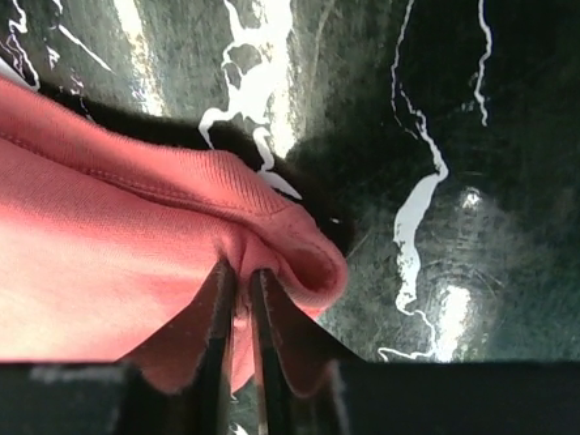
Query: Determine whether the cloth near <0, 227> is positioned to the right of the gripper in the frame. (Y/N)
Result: N
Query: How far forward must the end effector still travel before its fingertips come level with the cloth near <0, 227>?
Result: Looking down the gripper's axis, the fingertips are behind the cloth near <0, 227> by 0.8 cm.
